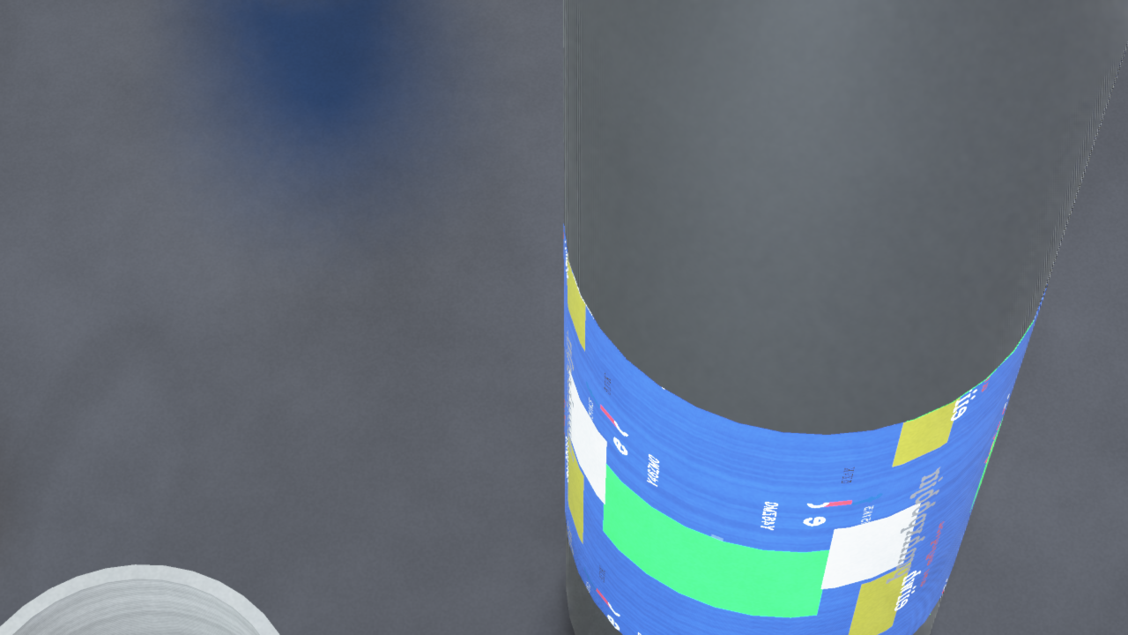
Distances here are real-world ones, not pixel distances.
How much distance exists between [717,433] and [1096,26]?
105mm

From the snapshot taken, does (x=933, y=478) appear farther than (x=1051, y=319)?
No

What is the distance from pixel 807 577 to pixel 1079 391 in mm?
160

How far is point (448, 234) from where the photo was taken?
0.593 metres

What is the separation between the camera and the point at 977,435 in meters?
0.413

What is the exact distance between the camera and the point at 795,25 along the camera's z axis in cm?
30.9

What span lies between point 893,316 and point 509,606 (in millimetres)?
207

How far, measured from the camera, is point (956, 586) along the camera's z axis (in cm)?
53.9

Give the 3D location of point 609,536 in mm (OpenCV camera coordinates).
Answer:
(9, 44, 458)

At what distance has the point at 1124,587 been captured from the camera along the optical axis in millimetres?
539

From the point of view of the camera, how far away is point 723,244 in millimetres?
343

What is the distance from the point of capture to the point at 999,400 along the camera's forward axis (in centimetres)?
41.1

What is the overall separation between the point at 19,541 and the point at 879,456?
24.3 cm

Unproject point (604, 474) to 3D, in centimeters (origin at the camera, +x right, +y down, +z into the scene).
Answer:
(0.8, 3.0, 43.9)

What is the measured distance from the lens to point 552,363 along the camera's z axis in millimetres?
572

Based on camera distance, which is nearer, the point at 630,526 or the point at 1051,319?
the point at 630,526

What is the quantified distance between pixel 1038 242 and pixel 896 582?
0.368 feet

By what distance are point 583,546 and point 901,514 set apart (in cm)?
8.6

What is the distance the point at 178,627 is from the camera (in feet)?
1.481

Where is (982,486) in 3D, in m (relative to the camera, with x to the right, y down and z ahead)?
(0.103, 0.041, 0.553)

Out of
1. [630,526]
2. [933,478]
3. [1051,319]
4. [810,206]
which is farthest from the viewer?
[1051,319]

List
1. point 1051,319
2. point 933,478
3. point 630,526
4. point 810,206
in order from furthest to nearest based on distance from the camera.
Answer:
point 1051,319 > point 630,526 > point 933,478 > point 810,206
